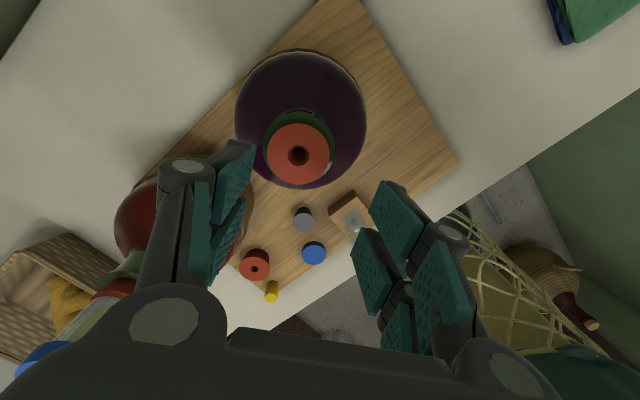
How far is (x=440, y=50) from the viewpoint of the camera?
39.3 centimetres

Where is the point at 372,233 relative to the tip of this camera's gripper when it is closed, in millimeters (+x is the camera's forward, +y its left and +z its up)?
(14, -35, -9)

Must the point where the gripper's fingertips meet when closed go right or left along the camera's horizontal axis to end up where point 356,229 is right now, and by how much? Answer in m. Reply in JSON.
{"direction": "right", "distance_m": 0.064}

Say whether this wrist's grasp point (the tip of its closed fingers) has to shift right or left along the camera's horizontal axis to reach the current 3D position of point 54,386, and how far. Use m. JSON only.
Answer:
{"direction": "left", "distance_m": 0.019}

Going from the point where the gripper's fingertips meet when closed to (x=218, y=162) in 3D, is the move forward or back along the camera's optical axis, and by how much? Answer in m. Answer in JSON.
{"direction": "back", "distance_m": 0.037}

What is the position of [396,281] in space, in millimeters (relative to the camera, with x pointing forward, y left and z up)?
(114, -34, -36)

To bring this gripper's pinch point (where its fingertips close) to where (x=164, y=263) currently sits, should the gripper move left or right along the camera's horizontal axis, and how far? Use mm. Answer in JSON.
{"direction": "left", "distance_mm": 24}

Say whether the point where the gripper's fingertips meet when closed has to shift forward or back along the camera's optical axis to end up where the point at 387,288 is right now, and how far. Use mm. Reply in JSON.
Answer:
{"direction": "back", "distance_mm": 19}

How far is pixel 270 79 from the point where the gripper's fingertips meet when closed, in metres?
0.167

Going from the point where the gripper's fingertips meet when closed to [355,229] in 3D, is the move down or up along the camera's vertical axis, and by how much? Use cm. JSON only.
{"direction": "down", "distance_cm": 3.8}

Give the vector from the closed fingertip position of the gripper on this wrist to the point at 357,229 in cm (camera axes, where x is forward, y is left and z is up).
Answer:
(28.6, -6.6, -3.8)

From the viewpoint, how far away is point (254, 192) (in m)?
0.459

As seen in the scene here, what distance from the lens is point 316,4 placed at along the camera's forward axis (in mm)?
349

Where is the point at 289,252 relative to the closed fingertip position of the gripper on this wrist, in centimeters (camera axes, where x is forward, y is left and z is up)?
(38.7, 5.5, -9.5)

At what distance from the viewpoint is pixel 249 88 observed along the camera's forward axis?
9.75 inches

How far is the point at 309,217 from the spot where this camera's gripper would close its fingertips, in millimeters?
319

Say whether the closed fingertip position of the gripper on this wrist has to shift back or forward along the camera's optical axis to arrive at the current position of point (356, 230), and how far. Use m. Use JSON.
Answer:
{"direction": "forward", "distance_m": 0.286}
